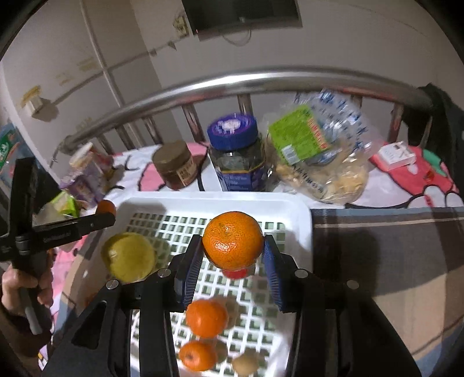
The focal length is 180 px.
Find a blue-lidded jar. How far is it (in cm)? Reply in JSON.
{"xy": [237, 153], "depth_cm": 20.6}
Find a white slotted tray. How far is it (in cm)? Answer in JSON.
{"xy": [168, 219], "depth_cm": 26.8}
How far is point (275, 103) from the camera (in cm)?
128.9
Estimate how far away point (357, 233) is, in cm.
19.2
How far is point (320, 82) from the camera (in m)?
0.28
